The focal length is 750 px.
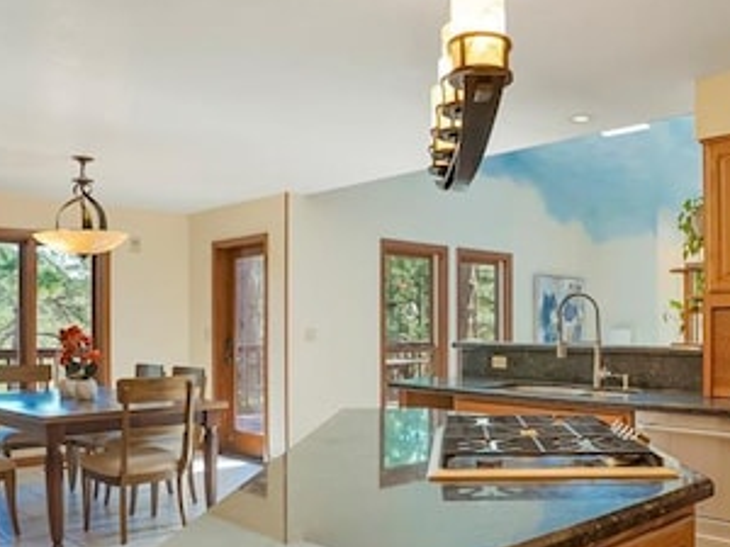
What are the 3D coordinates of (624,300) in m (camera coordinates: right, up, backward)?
(3.21, -0.33, -8.90)

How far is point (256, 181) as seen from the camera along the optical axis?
6043mm

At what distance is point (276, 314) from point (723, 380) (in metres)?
4.04

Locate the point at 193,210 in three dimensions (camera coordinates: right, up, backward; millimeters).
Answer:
(-1526, 550, -7446)

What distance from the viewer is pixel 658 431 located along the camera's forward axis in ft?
9.86

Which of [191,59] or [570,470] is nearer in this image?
[570,470]

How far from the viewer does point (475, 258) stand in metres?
7.65

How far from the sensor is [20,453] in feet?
20.4

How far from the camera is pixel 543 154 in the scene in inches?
322

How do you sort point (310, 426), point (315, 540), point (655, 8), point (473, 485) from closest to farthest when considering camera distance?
point (315, 540)
point (473, 485)
point (655, 8)
point (310, 426)

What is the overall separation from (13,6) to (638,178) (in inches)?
280

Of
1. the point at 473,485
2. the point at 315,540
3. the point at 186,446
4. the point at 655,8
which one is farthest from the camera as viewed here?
the point at 186,446

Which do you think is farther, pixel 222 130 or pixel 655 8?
pixel 222 130

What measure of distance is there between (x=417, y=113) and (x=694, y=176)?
559cm

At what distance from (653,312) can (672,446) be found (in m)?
6.29

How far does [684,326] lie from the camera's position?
6438 millimetres

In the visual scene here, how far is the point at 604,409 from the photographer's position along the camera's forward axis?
3.20 m

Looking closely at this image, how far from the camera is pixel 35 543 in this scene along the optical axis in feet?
14.2

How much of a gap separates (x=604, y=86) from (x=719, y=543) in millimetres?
2156

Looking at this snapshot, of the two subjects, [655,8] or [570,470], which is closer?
[570,470]

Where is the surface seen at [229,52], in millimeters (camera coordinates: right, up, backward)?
(-532, 907, -3398)

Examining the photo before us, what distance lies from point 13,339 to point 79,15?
4323mm

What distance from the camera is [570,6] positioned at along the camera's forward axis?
2731mm
